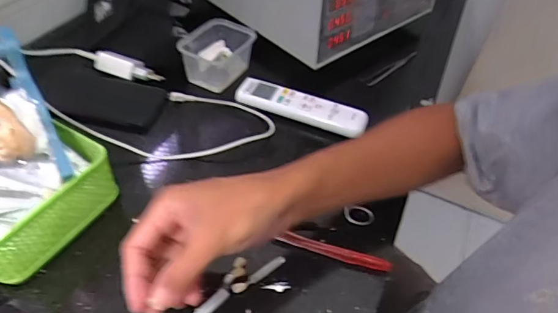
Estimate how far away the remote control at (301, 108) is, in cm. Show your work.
Edges: (238, 87), (366, 128)
Real size across the line of sight ≈ 18.5 cm
Size in the image = √((366 − 238)² + (128 − 87)²) = 134 px
Focal length ≈ 410 px
Depth = focal length × real size ÷ size in the image = 410 × 18.5 ÷ 134 = 56.6 cm
